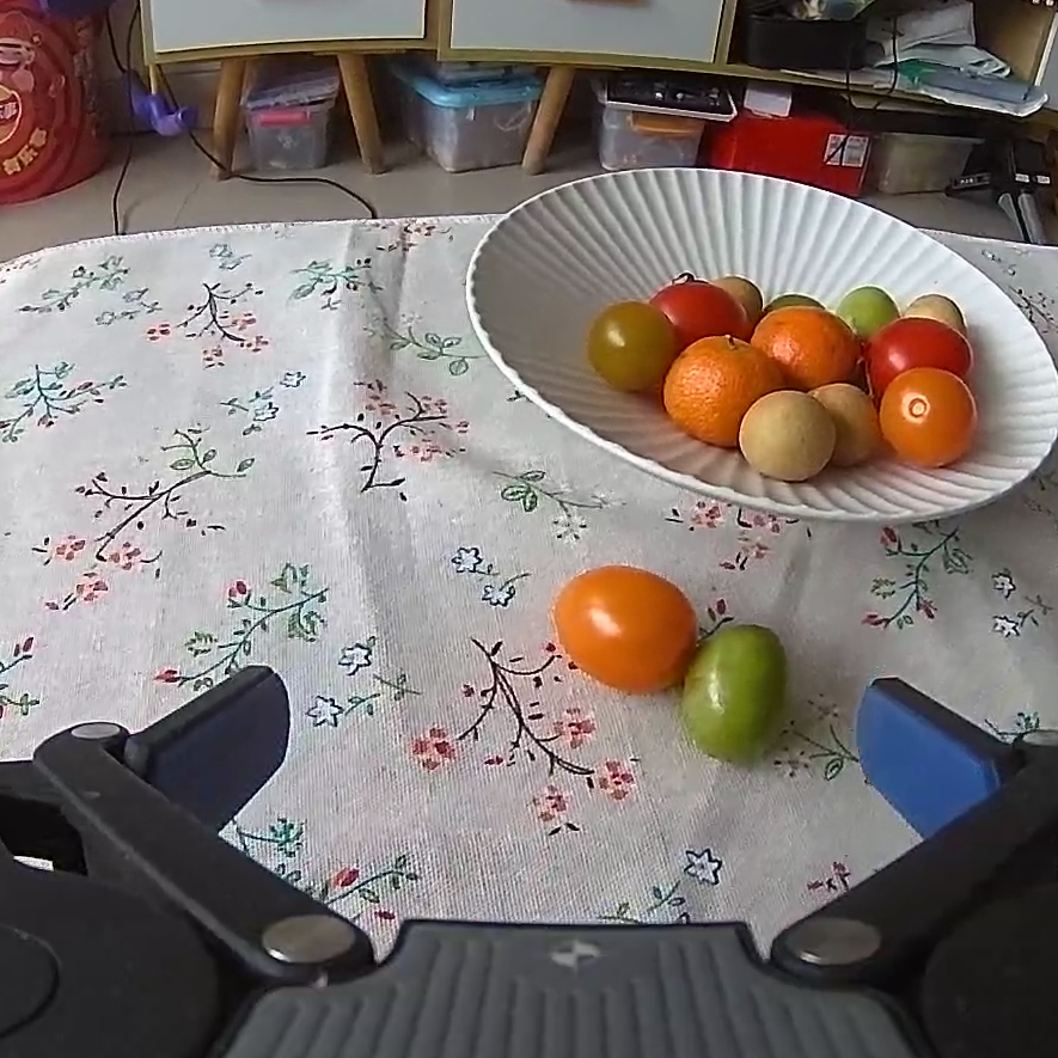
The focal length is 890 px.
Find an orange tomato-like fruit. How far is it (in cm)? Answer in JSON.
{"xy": [623, 625], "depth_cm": 21.4}
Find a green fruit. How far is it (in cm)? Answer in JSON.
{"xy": [735, 679], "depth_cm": 20.3}
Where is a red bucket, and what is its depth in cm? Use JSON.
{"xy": [18, 63], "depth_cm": 93.9}
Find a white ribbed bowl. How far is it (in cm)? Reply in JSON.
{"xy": [576, 248], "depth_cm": 33.0}
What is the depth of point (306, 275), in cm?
35.2
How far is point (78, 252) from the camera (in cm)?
35.8
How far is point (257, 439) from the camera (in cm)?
28.2
